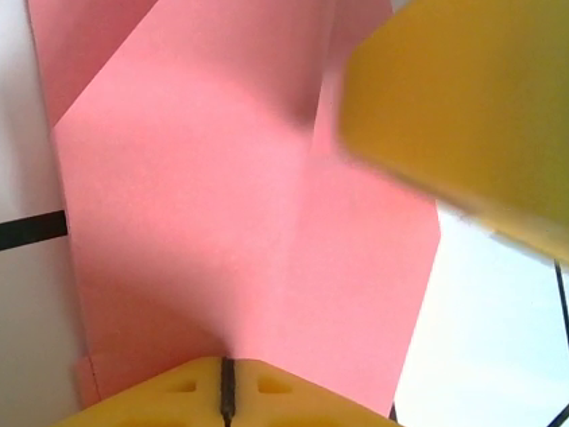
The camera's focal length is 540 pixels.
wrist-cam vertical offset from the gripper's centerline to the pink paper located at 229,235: up by 24 mm
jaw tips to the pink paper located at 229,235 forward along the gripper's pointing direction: 11 mm
